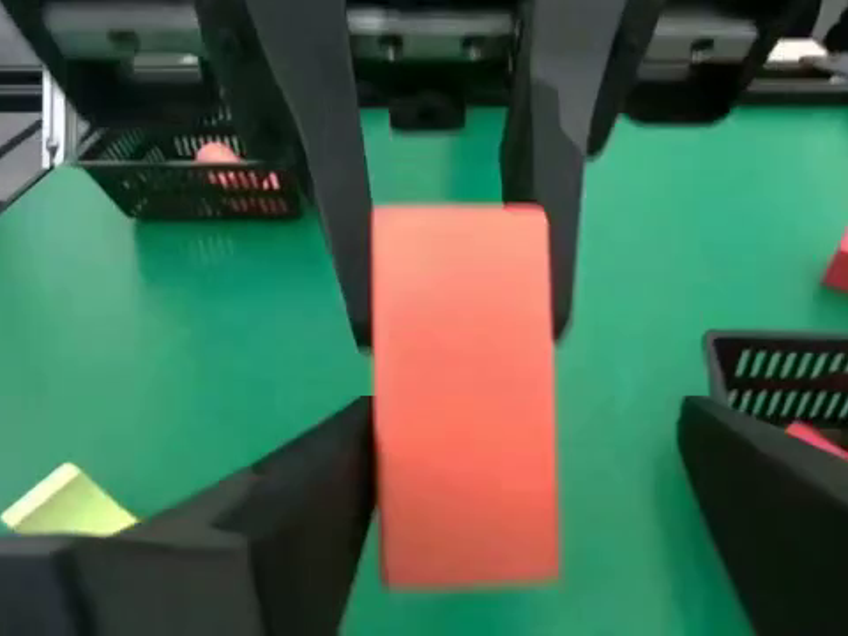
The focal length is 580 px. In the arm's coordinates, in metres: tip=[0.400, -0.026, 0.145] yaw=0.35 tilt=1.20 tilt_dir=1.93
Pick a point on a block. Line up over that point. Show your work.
Block: at (465, 391)
Where the gripper would land: (532, 418)
Error right in the picture ≈ -0.012 m
Error up in the picture ≈ -0.010 m, ignoring height (the point only appears above the landing spot because of the viewpoint)
Picture right, in the arm's axes = (cos(yaw), sin(yaw)) = (cos(0.35), sin(0.35)) = (0.939, 0.343)
Picture up, in the arm's axes = (-sin(yaw), cos(yaw)) = (-0.343, 0.939)
Move = error right × picture right + error up × picture up = -0.012 × (0.939, 0.343) + (-0.010) × (-0.343, 0.939) = (-0.008, -0.014) m
New position = tip + move = (0.400, -0.026) + (-0.008, -0.014) = (0.392, -0.040) m
Distance to move = √((-0.008)² + (-0.014)²) = 0.016 m
Already lined up (within 0.02 m)? 0.016 < 0.02, so yes
